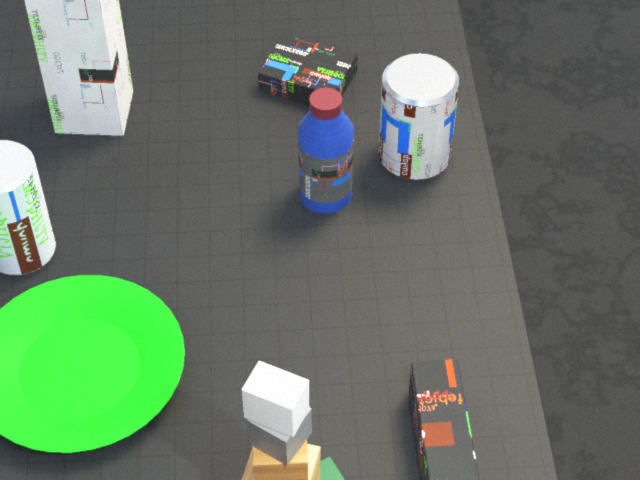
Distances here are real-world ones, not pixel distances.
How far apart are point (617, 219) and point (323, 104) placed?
1289 mm

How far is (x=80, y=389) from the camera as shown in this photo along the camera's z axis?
1.104 m

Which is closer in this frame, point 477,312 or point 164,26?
point 477,312

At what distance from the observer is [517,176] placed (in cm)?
238.8

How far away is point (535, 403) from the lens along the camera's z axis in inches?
43.24

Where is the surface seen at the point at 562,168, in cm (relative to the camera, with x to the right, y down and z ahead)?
(46.4, -13.7, 240.1)

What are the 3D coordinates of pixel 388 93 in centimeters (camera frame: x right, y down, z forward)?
(6.5, -14.0, 119.8)

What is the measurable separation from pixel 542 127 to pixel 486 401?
1450 mm

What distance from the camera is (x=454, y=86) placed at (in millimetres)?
1199

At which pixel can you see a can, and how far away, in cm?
(417, 116), 119.7 cm

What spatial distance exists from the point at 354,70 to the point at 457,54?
4.75 inches

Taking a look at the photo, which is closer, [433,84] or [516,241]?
[433,84]

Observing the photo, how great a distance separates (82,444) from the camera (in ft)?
3.456

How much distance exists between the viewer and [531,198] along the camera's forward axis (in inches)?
92.60

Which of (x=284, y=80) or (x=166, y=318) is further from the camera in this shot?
(x=284, y=80)

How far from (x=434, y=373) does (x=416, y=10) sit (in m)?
0.532

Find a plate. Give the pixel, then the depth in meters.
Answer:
(85, 362), 1.123 meters

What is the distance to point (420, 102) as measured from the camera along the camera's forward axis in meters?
1.186

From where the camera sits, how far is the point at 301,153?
119.6 cm
